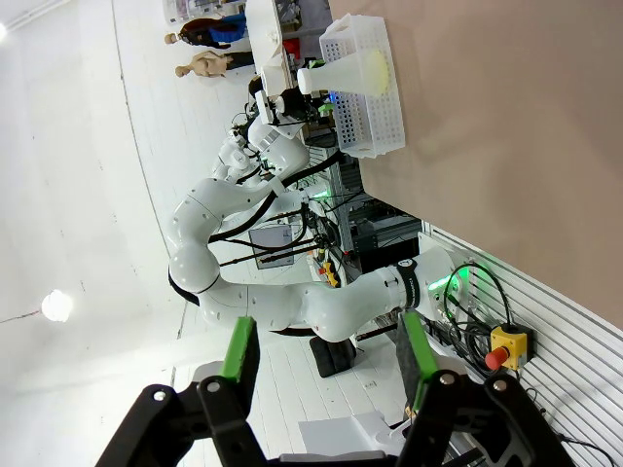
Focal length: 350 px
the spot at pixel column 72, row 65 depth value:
329 cm
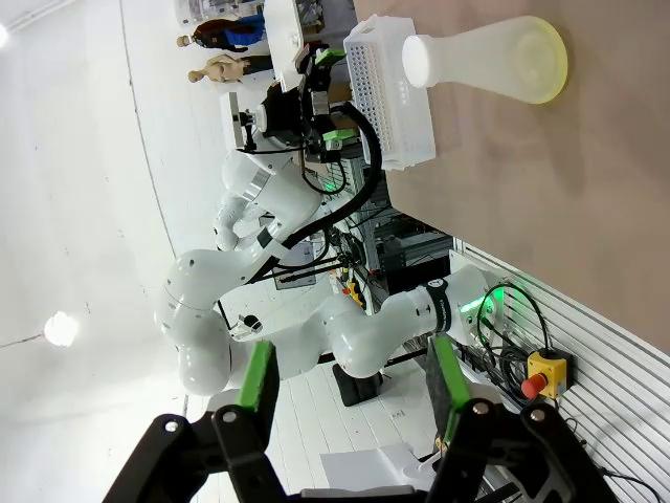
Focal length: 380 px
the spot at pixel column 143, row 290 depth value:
430 cm
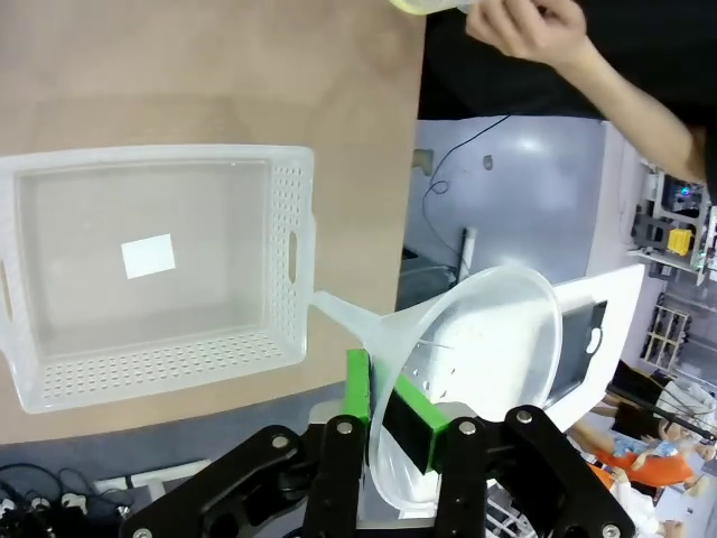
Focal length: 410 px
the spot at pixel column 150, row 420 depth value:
40 cm
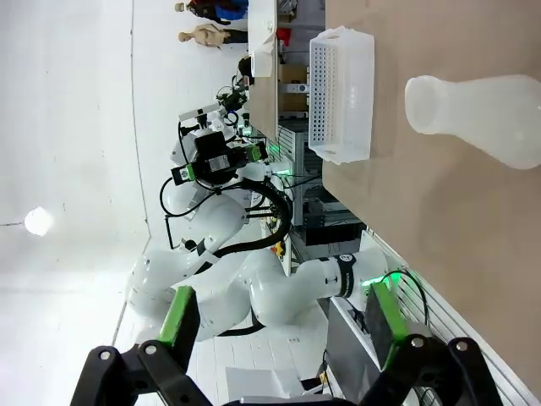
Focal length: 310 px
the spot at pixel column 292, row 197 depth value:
181 cm
